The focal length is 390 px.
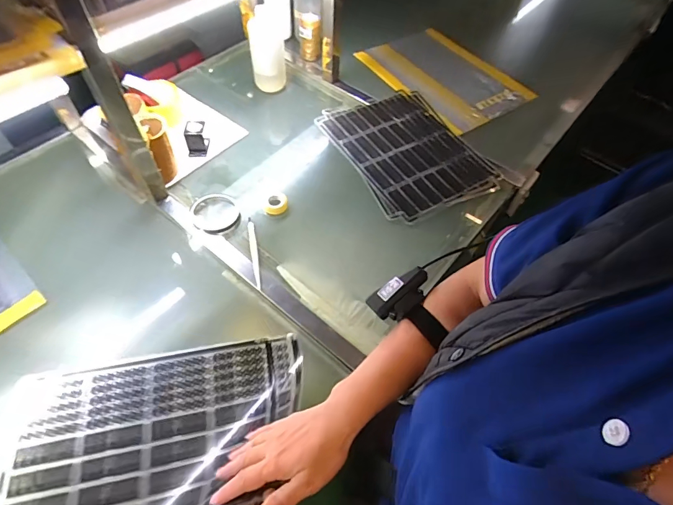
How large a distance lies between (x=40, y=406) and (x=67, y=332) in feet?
0.624

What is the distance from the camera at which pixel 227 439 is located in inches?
19.55

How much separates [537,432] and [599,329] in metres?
0.064

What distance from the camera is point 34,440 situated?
494mm

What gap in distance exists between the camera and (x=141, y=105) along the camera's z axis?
75.1 cm

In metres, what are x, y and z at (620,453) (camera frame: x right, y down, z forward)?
(0.126, 0.089, 0.175)

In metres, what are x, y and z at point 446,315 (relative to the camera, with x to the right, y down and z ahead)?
(0.110, 0.063, 0.395)

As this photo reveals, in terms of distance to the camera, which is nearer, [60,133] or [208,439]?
[208,439]

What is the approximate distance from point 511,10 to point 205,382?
5.743 ft

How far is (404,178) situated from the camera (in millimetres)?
790

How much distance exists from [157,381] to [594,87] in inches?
50.94

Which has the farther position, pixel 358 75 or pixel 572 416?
pixel 358 75

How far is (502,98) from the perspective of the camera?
958mm

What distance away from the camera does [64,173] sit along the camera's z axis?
783mm

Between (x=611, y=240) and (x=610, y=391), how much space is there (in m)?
0.081

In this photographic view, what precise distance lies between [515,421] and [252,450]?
287 mm

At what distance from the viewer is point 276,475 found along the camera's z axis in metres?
0.374

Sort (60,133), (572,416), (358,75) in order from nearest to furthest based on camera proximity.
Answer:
(572,416), (60,133), (358,75)

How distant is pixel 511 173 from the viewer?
81.9 cm

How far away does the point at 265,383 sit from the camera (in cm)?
54.3

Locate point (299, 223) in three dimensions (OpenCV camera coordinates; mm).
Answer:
(-67, -53, 708)

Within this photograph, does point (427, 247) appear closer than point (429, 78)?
Yes

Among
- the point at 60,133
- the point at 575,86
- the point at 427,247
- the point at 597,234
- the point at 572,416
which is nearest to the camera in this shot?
the point at 572,416
